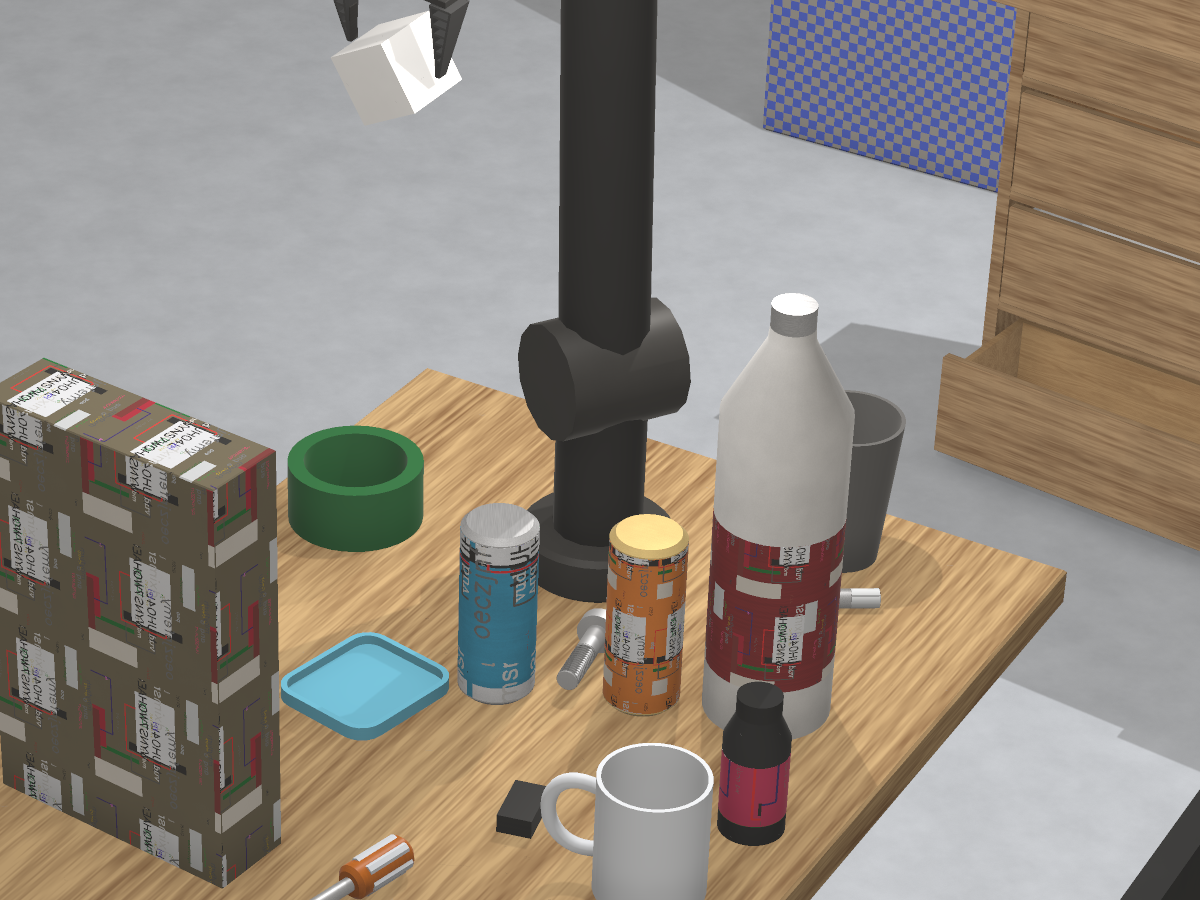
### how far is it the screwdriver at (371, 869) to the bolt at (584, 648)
0.29 meters

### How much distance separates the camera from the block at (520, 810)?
2.28 meters

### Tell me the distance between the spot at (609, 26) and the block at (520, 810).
0.52 meters

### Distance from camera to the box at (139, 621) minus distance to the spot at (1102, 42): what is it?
-1.54 meters

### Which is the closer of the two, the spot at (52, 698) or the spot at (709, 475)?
The spot at (52, 698)

